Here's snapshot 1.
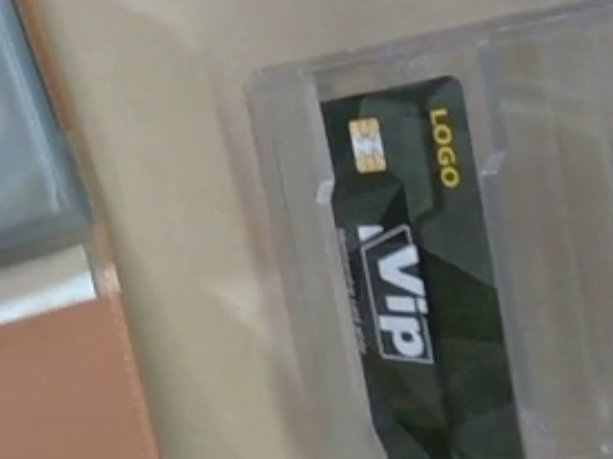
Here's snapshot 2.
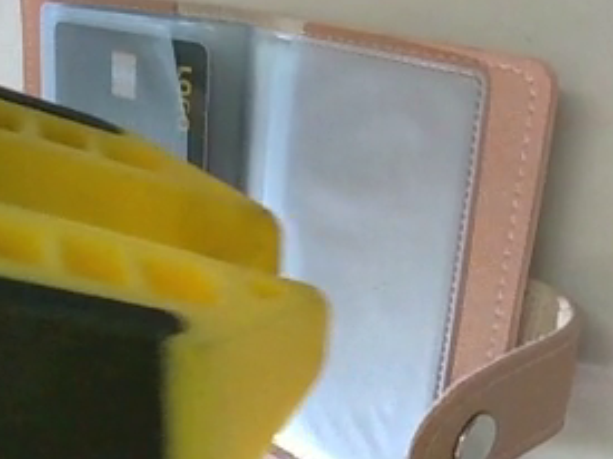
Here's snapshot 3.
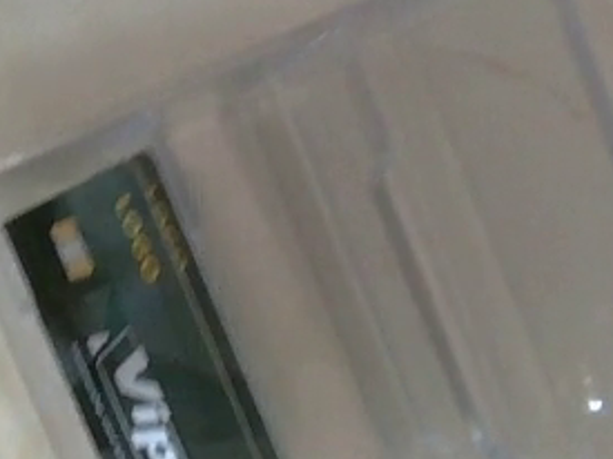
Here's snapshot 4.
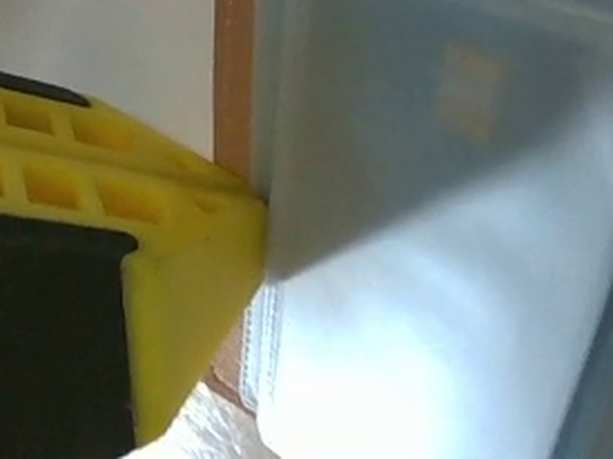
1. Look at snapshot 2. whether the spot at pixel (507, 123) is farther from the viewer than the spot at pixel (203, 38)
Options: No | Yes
No
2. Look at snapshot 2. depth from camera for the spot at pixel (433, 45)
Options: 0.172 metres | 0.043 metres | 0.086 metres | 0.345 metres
0.172 metres
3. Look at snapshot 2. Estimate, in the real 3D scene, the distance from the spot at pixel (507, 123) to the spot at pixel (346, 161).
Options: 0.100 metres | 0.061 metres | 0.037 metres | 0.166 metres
0.037 metres
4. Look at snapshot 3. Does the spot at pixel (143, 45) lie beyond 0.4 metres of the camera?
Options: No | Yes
No
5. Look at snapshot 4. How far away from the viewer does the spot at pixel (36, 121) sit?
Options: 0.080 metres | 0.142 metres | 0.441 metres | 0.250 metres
0.142 metres
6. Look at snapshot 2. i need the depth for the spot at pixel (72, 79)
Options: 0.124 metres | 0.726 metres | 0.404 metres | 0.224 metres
0.224 metres
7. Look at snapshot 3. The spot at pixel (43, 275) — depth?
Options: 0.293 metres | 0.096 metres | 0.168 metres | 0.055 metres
0.168 metres
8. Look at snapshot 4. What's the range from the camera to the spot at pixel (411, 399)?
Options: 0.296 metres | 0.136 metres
0.136 metres
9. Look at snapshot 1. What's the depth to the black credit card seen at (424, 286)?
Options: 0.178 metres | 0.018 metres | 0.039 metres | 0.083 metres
0.178 metres
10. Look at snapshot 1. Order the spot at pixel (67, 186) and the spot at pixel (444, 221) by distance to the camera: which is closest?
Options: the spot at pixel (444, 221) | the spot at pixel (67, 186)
the spot at pixel (444, 221)
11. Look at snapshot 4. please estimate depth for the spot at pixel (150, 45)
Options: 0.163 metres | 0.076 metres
0.163 metres
